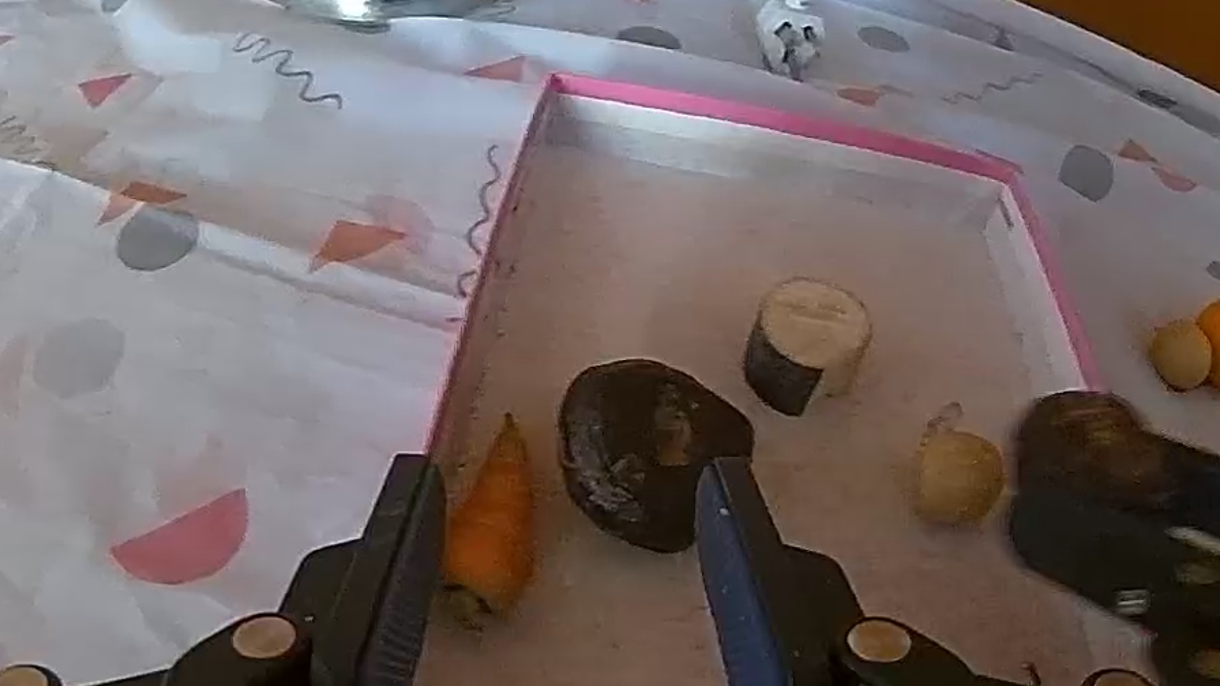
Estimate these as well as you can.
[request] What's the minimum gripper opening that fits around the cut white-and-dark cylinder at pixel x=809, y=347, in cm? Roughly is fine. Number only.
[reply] 3
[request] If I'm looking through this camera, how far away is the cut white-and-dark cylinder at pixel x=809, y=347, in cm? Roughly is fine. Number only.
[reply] 22
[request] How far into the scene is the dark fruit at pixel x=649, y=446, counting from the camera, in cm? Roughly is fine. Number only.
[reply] 19
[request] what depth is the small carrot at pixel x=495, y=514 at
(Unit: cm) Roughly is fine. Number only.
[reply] 18
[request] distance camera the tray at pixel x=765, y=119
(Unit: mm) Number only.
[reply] 298
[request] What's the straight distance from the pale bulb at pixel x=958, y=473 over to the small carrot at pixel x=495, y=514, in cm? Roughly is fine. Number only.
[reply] 12
